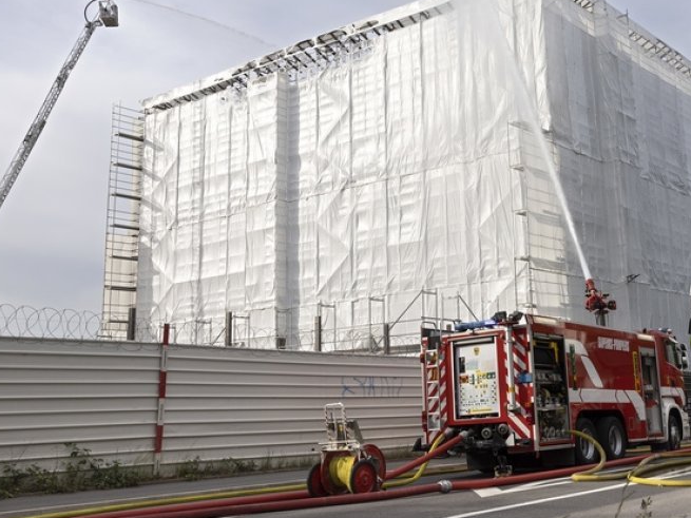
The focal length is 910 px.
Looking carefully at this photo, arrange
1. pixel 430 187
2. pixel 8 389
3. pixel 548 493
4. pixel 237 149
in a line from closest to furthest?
pixel 548 493 < pixel 8 389 < pixel 430 187 < pixel 237 149

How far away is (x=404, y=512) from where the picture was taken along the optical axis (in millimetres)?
10186

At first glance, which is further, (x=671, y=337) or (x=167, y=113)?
(x=167, y=113)

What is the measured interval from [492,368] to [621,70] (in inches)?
793

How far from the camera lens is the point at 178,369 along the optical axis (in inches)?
670

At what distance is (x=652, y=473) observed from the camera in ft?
42.3

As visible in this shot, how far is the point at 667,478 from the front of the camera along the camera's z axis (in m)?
12.1

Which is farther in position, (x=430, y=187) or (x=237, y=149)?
(x=237, y=149)

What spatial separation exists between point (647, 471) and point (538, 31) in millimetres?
18562

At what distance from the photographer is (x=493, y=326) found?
14.5m

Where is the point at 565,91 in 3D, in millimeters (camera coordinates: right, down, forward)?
(7077, -5388, 28541)

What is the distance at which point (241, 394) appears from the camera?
17.9 meters

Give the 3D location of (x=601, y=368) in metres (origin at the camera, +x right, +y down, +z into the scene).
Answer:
(4.50, 1.93, 15.77)

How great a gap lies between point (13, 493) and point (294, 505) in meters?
5.75

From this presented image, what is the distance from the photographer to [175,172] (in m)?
38.5

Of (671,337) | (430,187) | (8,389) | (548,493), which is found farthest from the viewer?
(430,187)

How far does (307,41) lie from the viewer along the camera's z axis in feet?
114

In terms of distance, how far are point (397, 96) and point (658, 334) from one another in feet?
53.7

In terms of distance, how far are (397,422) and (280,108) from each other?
57.5ft

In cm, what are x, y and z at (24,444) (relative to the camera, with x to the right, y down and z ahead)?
(-499, 289, 1491)

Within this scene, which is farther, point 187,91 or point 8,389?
point 187,91

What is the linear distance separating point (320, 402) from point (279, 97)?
724 inches

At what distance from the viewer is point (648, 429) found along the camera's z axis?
660 inches
